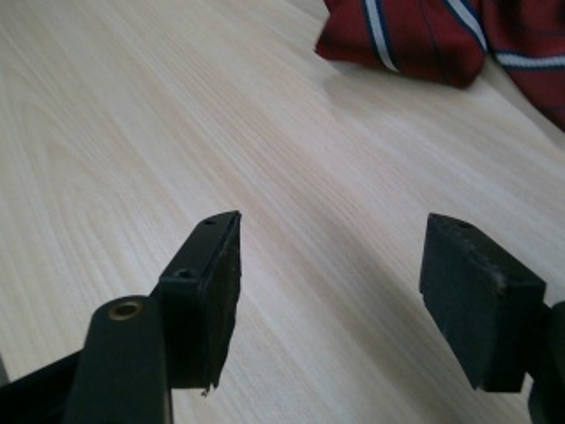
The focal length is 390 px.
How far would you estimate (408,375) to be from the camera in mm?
129

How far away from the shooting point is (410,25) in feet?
0.470

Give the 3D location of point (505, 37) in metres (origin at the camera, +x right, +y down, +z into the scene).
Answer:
(0.087, -0.068, 0.146)

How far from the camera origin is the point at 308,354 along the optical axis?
0.461 feet

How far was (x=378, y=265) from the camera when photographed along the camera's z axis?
0.144 meters

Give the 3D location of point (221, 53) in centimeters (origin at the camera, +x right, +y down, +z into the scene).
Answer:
(-3.1, -8.2, 20.0)

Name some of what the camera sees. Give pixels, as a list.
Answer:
- striped tie (486, 45)

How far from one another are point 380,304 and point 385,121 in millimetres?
76

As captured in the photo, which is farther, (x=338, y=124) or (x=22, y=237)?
(x=22, y=237)

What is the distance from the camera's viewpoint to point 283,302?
0.491 ft

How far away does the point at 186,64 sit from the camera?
20.4 cm

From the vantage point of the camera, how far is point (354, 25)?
0.147 meters

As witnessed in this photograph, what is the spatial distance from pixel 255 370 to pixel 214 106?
122 millimetres

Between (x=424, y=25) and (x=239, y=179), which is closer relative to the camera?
(x=424, y=25)

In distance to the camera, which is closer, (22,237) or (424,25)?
(424,25)

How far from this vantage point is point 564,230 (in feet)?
0.423

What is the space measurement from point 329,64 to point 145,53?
0.107m

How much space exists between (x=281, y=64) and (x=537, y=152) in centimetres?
11.8
